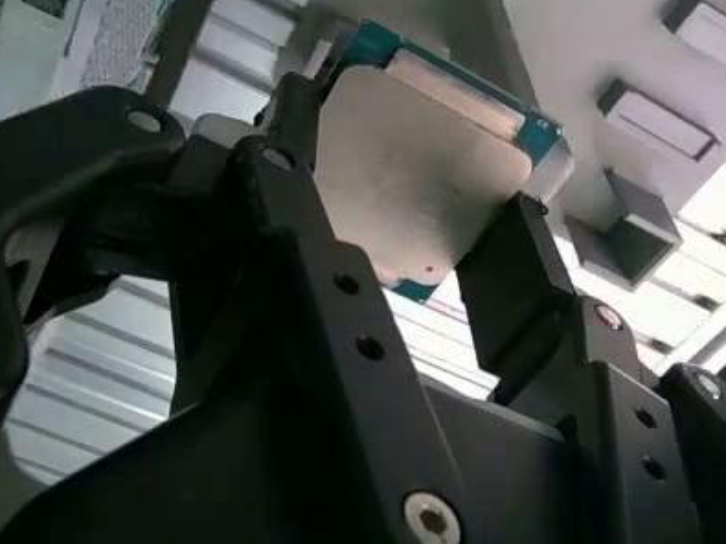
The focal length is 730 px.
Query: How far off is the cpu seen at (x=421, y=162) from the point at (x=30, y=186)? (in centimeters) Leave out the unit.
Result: 7.8
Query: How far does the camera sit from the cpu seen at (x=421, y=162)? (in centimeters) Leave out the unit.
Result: 14.1
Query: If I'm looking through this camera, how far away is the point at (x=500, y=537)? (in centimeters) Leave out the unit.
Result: 7.5
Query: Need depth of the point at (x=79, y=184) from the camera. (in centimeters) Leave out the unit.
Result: 8.6
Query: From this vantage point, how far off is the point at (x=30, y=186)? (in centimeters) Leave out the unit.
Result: 8.0
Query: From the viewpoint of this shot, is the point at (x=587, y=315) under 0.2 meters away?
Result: Yes
